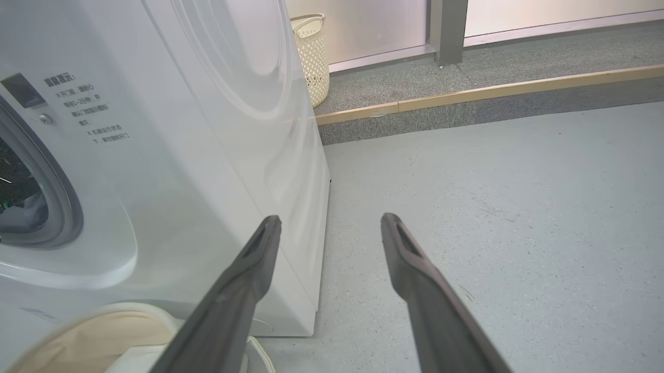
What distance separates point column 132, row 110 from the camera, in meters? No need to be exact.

0.15 m or so.

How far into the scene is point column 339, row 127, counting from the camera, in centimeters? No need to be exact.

I'd estimate 86 cm.

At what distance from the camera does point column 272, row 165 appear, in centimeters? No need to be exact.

Roughly 34 cm.

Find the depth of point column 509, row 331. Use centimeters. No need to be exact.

Estimated at 41 cm.

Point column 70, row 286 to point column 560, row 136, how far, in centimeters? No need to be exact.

Estimated: 115 cm.

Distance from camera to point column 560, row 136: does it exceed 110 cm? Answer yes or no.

no

